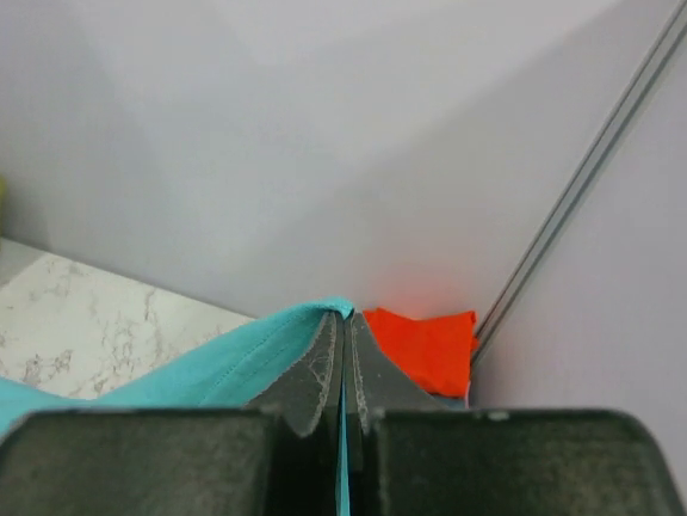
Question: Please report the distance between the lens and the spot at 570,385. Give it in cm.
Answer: 64.4 centimetres.

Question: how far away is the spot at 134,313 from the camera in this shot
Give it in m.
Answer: 0.920 metres.

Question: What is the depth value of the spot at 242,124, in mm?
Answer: 800 millimetres.

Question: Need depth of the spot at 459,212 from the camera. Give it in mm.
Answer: 832 millimetres.

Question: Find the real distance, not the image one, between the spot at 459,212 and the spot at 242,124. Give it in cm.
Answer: 40.9 centimetres.

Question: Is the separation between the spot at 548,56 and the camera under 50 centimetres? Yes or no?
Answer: No.

